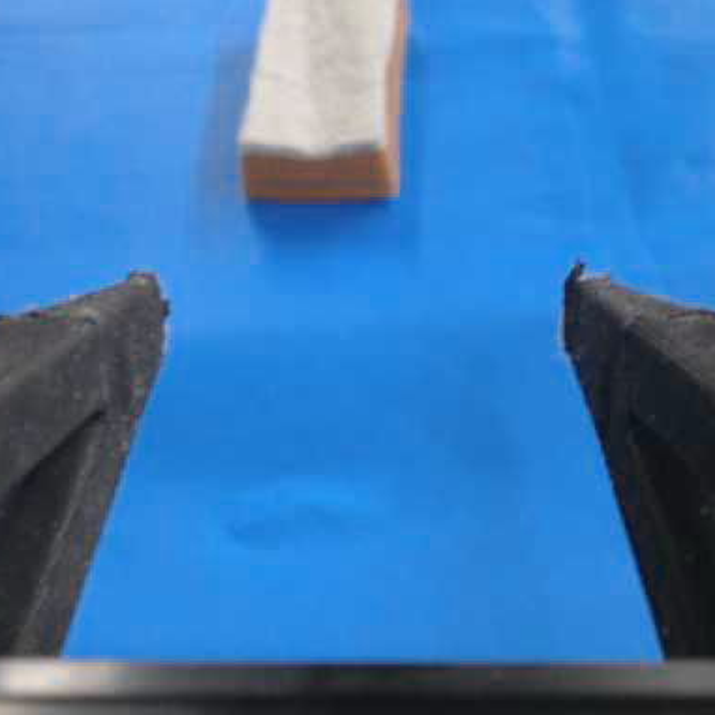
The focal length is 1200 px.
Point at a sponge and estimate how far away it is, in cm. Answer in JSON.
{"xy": [327, 83], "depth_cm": 45.6}
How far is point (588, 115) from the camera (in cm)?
47.3
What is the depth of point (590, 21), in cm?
51.2
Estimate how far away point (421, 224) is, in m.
0.441
